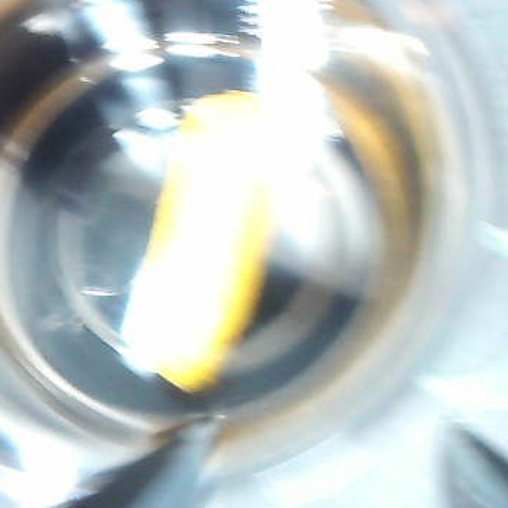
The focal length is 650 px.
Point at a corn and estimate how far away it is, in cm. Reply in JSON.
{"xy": [198, 272], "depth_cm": 30.2}
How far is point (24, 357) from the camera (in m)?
0.294
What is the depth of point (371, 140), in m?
0.305
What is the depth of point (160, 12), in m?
0.287
